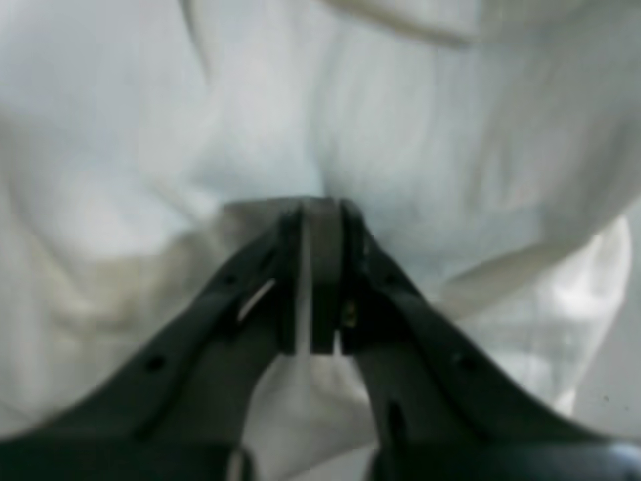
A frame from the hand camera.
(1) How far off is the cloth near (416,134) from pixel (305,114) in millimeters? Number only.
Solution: 40
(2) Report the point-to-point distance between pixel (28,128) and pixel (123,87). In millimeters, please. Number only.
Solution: 31
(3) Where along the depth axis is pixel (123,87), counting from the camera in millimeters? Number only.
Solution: 113
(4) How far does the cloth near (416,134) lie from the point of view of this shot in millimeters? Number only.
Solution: 129
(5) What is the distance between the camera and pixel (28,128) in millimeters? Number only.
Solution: 109
